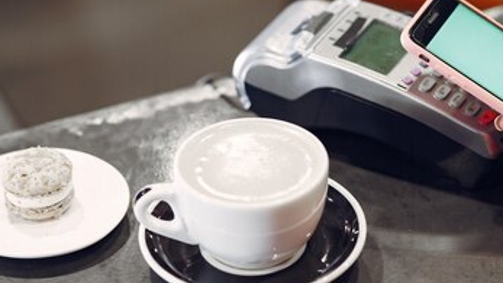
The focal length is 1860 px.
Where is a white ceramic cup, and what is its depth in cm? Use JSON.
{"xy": [242, 193], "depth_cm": 109.3}
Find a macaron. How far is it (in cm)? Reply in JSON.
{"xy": [38, 183], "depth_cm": 115.6}
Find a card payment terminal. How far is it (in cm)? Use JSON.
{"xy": [361, 81], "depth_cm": 121.9}
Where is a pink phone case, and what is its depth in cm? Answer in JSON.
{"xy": [481, 90], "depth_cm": 116.6}
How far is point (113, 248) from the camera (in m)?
1.169
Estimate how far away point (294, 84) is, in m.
1.241
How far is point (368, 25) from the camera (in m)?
1.263
